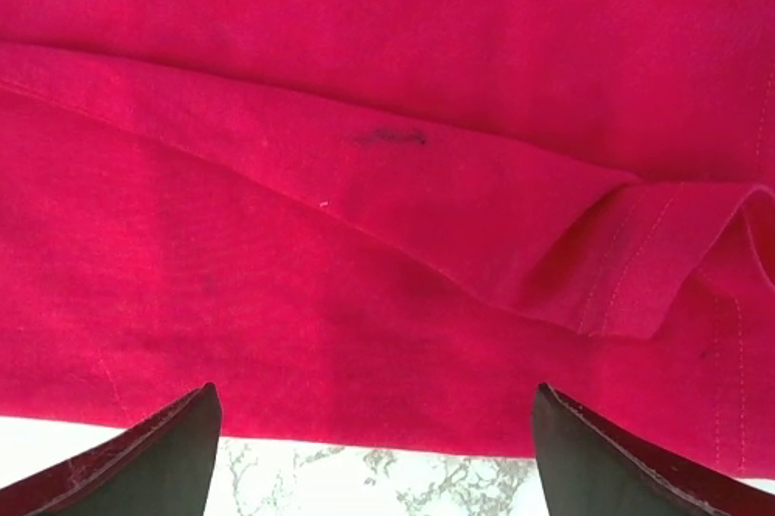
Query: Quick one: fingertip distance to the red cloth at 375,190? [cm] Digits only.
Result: 7.0
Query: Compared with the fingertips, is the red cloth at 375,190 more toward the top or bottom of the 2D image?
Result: top
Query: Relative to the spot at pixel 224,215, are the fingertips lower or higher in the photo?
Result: lower
